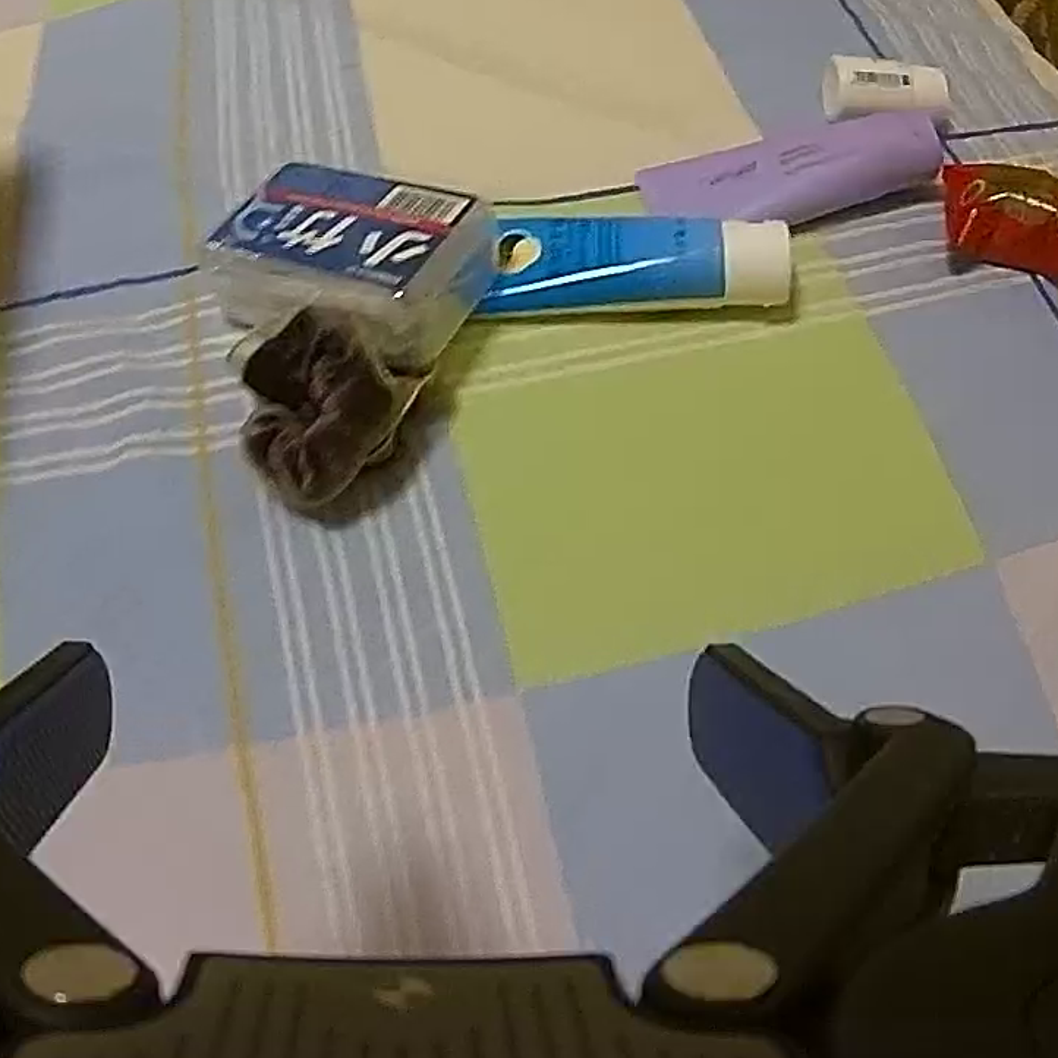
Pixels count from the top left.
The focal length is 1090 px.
**If you sort the dark scrunchie and the purple tube near (792,167) by negative x ascending, which is at index 0, the purple tube near (792,167) or the dark scrunchie?**
the purple tube

**A pointer held at the dark scrunchie should indicate the small white tube near (887,87). Which way in the image does it aim horizontally, left or right?**
right

**Suppose this picture is shown in an ordinary, unmirrored preview. Does the red sachet near (1022,219) appear on the right or left side of the purple tube near (792,167)?**
right

**If this photo were printed across a two-page spread, which page would the small white tube near (887,87) be on, right or left?**
right

**If a scanner bar swept this photo starting at its right side, which would it pass over later, the red sachet near (1022,219) or the blue tube near (638,263)?**
the blue tube

